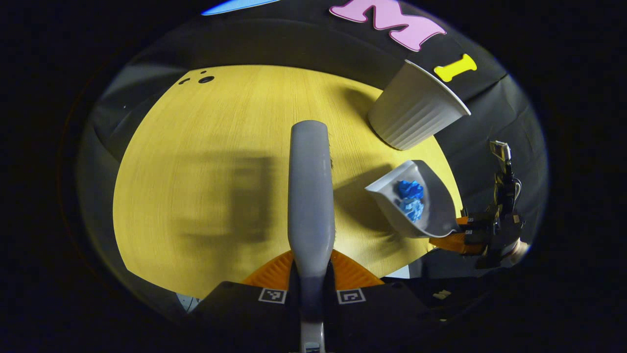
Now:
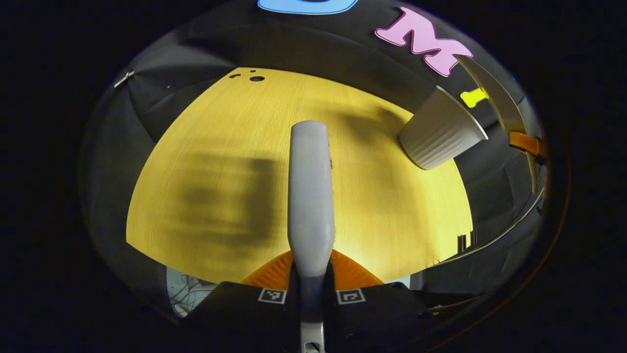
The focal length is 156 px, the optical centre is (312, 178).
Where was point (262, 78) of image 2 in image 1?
[212, 78]
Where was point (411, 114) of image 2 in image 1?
[380, 91]
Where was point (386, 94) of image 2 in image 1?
[350, 73]
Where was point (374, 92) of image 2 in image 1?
[336, 73]
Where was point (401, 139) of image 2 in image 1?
[370, 120]
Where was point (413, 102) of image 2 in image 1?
[381, 77]
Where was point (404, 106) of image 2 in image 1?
[372, 82]
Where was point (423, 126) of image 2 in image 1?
[395, 103]
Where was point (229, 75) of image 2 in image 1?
[178, 82]
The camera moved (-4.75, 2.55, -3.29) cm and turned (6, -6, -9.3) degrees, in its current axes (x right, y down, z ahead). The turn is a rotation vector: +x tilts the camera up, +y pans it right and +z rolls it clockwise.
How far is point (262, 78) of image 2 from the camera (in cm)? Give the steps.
Same point in image 1: (212, 78)
Lens distortion: too large to triangulate
Depth ≈ 43.3 cm
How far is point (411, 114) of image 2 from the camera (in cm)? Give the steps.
Same point in image 1: (380, 91)
Lens distortion: too large to triangulate
Depth ≈ 60.9 cm
